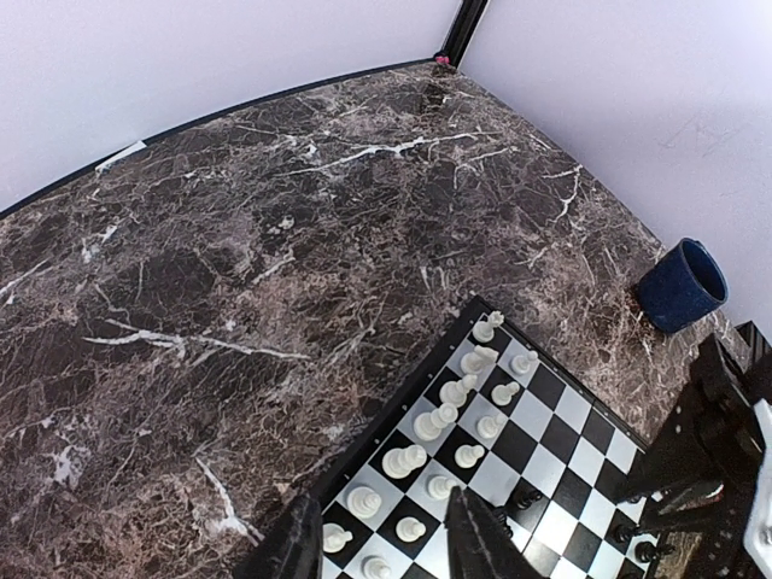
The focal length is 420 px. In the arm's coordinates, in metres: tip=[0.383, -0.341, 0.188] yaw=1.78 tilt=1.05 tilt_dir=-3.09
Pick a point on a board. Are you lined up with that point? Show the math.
Board: pixel (561, 445)
Where the gripper would land if it went straight down: (309, 529)
Gap right in the image ~ 0.189 m
Gap up in the image ~ 0.056 m
Image right, in the arm's axes = (cos(yaw), sin(yaw)) = (cos(1.78), sin(1.78)) = (-0.208, 0.978)
Image up, in the arm's axes = (-sin(yaw), cos(yaw)) = (-0.978, -0.208)
Move = gap right * image right + gap up * image up = 0.189 * (-0.208, 0.978) + 0.056 * (-0.978, -0.208) = (-0.094, 0.173) m
Target = tip + move = (0.383, -0.341) + (-0.094, 0.173) = (0.289, -0.168) m
Length of the move = sqrt((-0.094)**2 + 0.173**2) = 0.197 m
Lined up (within 0.02 m)? 0.197 >= 0.02, so no
